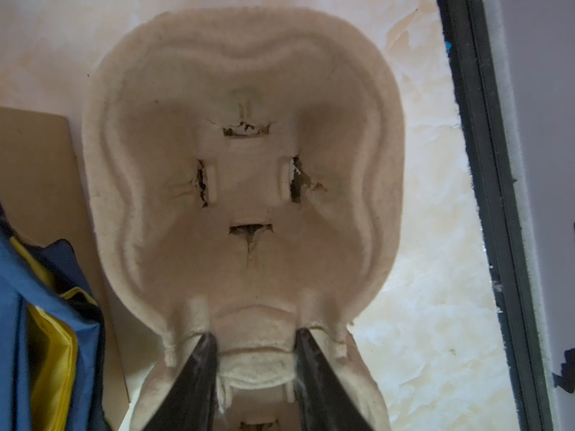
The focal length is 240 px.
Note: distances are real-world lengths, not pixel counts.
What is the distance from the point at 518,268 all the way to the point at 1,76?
41.3cm

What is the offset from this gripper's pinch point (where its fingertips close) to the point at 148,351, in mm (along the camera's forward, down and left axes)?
(74, 47, 88)

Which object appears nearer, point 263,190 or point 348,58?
point 348,58

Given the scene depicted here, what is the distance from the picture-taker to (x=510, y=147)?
0.731 feet

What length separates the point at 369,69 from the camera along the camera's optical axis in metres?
0.07

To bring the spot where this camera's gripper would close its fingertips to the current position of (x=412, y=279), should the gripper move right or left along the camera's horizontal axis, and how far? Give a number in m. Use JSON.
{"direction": "right", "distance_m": 0.101}

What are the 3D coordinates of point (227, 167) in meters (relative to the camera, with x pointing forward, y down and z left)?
(0.117, -0.022, 0.031)

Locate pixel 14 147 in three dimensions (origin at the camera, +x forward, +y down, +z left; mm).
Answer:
(90, -28, 121)

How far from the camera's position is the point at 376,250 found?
0.285 feet

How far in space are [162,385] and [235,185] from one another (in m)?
0.08

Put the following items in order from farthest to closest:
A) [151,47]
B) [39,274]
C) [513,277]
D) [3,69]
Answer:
[513,277], [3,69], [39,274], [151,47]

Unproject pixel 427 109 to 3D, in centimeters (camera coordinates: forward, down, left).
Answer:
(15.8, -6.1, -8.4)

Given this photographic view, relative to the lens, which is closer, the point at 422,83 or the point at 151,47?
the point at 151,47

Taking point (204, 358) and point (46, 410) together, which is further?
point (46, 410)

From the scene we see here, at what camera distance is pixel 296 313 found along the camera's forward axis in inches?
3.60

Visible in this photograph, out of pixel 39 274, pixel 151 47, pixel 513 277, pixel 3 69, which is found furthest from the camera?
pixel 513 277

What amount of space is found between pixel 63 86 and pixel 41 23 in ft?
0.10

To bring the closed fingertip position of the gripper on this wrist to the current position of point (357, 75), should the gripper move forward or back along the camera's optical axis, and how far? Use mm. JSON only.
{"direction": "back", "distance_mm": 21}

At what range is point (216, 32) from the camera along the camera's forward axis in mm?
67

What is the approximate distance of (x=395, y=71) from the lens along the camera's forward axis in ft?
0.49

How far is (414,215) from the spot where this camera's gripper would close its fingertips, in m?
0.13

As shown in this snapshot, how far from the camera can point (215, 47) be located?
0.07m

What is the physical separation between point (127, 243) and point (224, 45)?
0.220 ft

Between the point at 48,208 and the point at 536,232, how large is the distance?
35.6 centimetres

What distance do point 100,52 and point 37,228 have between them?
96 millimetres

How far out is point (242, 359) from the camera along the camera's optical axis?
3.53 inches

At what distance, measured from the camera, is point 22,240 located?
0.09m
